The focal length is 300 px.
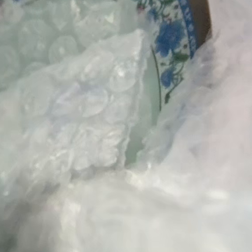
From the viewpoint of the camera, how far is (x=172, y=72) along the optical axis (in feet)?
0.372

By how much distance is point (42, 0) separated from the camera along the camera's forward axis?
0.071 metres

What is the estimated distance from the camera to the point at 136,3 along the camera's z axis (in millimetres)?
93

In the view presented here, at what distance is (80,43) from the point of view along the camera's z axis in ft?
0.270

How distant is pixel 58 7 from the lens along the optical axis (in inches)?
2.95

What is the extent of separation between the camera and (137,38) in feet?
0.316

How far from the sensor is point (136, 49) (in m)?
0.096

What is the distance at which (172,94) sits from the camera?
4.60 inches
